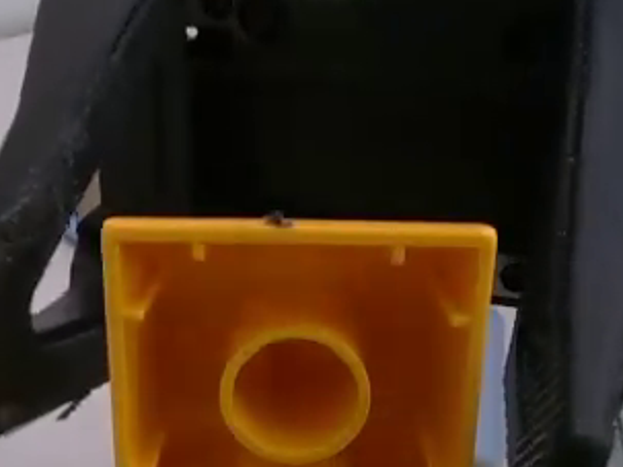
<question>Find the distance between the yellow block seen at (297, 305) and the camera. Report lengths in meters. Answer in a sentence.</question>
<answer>The yellow block seen at (297, 305) sits about 0.073 m away.</answer>
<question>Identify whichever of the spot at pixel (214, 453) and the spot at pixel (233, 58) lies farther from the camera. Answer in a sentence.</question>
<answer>The spot at pixel (233, 58) sits farther back.</answer>
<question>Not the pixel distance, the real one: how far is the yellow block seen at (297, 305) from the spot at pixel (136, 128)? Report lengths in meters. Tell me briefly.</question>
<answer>Somewhere around 0.052 m.</answer>
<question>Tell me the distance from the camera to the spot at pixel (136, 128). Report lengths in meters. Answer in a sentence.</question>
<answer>The depth is 0.114 m.</answer>
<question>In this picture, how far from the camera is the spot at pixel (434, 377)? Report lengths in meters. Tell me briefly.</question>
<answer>0.075 m or so.</answer>
